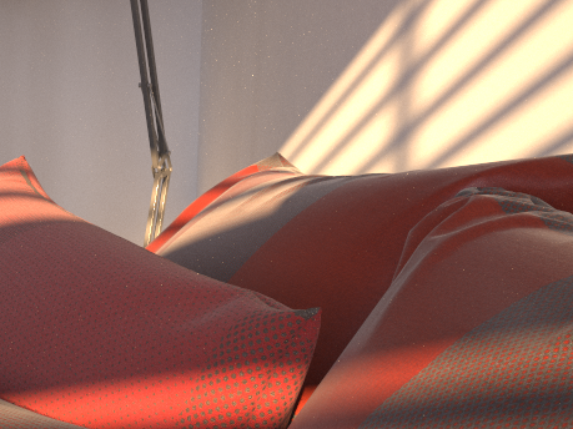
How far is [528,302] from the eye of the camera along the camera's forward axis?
0.51 metres

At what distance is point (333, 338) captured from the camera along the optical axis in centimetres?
78

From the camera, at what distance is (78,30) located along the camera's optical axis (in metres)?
2.77

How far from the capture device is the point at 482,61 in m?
1.19

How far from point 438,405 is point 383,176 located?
1.47 feet

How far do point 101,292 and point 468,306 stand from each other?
29 centimetres

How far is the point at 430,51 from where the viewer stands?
1.33 metres

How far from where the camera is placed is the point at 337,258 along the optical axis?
82 centimetres

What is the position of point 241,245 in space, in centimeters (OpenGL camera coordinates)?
(-4, -3, -94)

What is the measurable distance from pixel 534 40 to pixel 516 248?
54cm

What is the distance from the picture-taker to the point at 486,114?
1.18 m

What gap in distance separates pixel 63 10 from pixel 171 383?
7.40 ft

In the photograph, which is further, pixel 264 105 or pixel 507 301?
pixel 264 105

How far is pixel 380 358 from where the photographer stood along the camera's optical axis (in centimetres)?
55

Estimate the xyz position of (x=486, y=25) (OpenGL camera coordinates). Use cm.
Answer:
(21, 20, -118)

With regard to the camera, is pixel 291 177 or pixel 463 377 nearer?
pixel 463 377

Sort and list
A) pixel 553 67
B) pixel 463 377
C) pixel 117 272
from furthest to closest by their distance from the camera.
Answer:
pixel 553 67
pixel 117 272
pixel 463 377

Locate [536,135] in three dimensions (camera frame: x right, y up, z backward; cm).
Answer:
(23, 7, -108)

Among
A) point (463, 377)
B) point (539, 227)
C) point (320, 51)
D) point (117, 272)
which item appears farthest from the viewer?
point (320, 51)

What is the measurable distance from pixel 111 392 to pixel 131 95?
2209 mm

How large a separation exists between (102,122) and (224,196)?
167 centimetres

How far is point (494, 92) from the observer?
1162 mm
